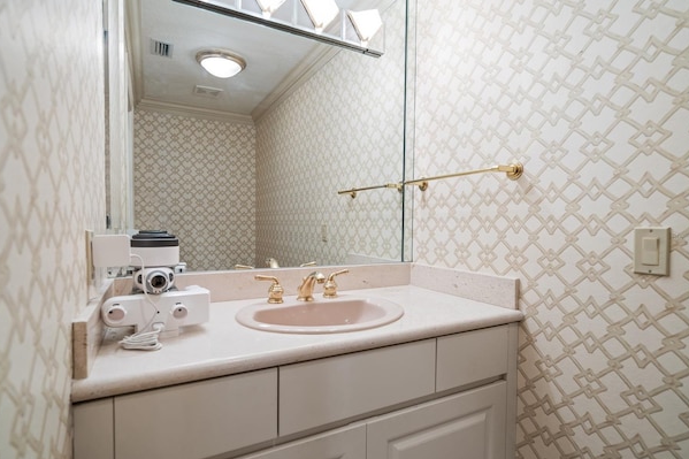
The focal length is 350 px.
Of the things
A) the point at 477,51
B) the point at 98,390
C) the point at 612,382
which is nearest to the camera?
the point at 98,390

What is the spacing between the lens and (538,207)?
1.07 m

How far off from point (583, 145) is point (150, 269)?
1.18 m

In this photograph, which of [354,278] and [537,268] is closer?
[537,268]

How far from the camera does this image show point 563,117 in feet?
3.30

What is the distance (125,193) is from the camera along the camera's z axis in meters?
1.13

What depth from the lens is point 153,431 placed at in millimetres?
632

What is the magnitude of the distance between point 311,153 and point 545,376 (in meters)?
1.16

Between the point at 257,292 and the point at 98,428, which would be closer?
the point at 98,428

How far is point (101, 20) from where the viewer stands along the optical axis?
904mm

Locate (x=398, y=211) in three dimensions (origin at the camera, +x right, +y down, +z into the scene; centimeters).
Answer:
(26, -9, 165)

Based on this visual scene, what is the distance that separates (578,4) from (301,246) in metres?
1.16

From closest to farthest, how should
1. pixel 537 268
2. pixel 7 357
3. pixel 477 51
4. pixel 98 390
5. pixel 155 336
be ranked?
pixel 7 357
pixel 98 390
pixel 155 336
pixel 537 268
pixel 477 51

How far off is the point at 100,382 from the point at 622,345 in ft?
3.80

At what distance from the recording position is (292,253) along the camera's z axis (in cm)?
140

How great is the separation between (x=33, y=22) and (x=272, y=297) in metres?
0.93

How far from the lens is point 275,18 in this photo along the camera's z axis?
4.49 ft

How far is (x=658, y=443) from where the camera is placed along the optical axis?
81cm

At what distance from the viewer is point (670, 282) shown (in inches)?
31.1

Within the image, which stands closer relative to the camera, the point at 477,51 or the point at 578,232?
the point at 578,232

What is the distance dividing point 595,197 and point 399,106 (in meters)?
0.96

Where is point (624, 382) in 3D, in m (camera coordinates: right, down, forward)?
(0.71, 0.39, 0.87)

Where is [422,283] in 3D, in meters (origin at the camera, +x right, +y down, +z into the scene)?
(0.34, 0.24, 1.51)
